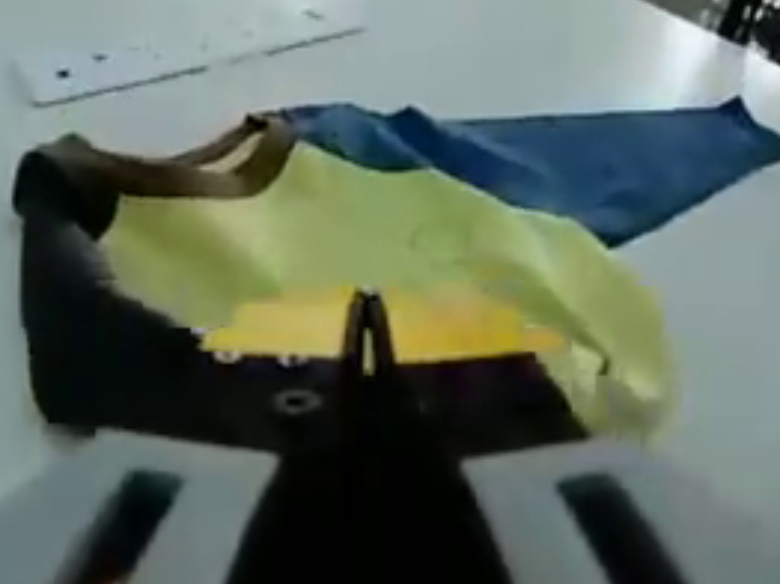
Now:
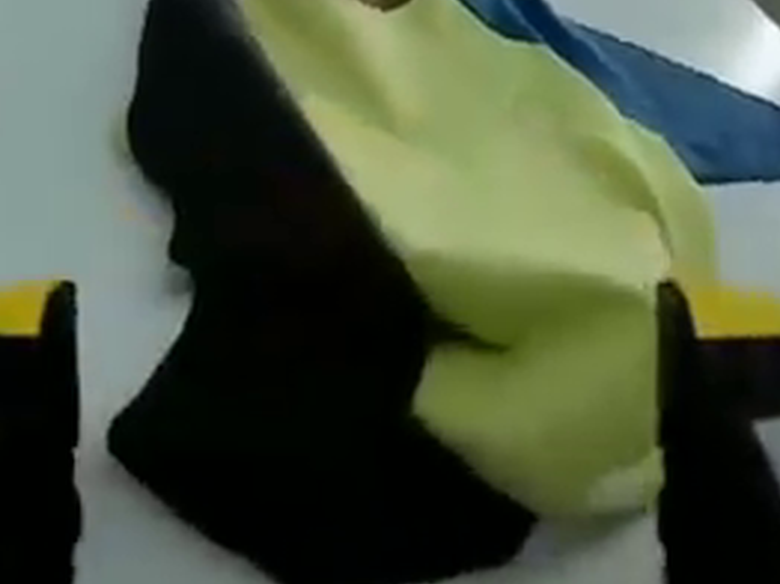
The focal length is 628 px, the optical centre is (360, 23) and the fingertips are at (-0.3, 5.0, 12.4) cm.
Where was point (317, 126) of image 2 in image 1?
[200, 344]
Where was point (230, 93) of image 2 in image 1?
[109, 344]
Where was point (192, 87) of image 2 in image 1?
[74, 347]
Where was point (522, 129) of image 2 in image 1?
[422, 260]
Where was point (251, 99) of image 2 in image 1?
[130, 345]
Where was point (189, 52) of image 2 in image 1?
[63, 312]
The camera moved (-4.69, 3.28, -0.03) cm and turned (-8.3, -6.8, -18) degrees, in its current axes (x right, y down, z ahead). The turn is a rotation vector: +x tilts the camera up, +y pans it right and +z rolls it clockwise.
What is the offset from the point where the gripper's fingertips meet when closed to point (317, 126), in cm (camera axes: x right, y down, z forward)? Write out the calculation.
In image 1: (200, 344)
Lens distortion: too large to triangulate
Depth ≈ 23.7 cm
Right of the camera = (x - centre x) * depth / focal length = (317 - 360) * 23.7 / 628 = -1.6 cm
Down from the camera = (y - centre y) * depth / focal length = (126 - 23) * 23.7 / 628 = 3.9 cm
From the fingertips = (right, down, depth) - fingertips = (-1.6, 3.9, 23.7) - (-0.3, 5.0, 12.4) = (-1.3, -1.1, 11.3) cm
Would closing now pinch that exact spot? no
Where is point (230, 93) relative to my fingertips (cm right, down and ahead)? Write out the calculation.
In image 1: (109, 344)
Lens distortion: too large to triangulate
Depth ≈ 21.2 cm
Right of the camera = (x - centre x) * depth / focal length = (230 - 360) * 21.2 / 628 = -4.4 cm
Down from the camera = (y - centre y) * depth / focal length = (93 - 23) * 21.2 / 628 = 2.4 cm
From the fingertips = (right, down, depth) - fingertips = (-4.4, 2.4, 21.2) - (-0.3, 5.0, 12.4) = (-4.1, -2.6, 8.8) cm
Would closing now pinch that exact spot? no
